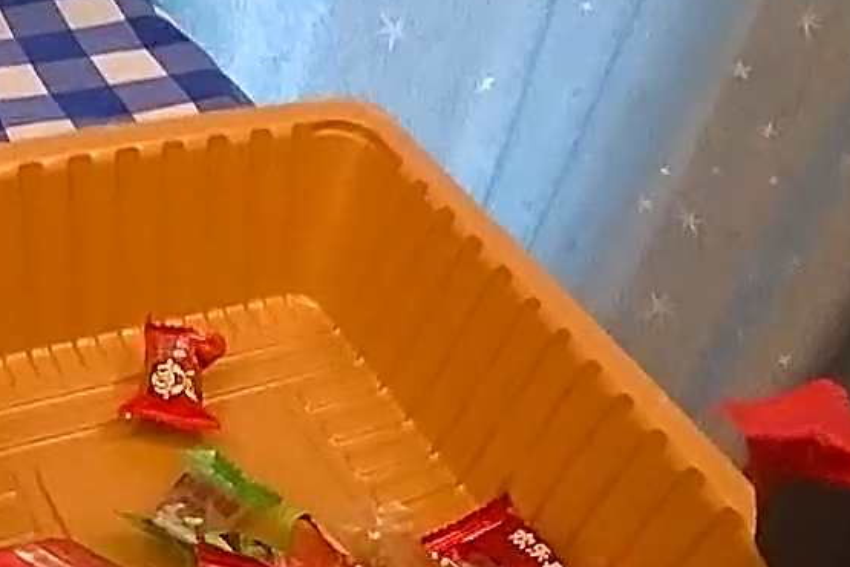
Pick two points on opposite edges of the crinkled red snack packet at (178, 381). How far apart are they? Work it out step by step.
Physical size ≈ 3.3 cm
Endpoints: (167, 427), (192, 327)
Apparent size = √((192 − 167)² + (427 − 327)²) = 103 px
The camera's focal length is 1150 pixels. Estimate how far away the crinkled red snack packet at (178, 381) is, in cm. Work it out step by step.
Depth = focal length × physical size ÷ apparent size = 1150 × 3.3 ÷ 103 = 36.8 cm
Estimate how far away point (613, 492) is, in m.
0.316
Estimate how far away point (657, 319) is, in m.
1.243
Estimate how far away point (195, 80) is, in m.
0.506
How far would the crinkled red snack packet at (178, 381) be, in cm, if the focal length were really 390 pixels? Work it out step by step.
Depth = focal length × physical size ÷ apparent size = 390 × 3.3 ÷ 103 = 12.5 cm
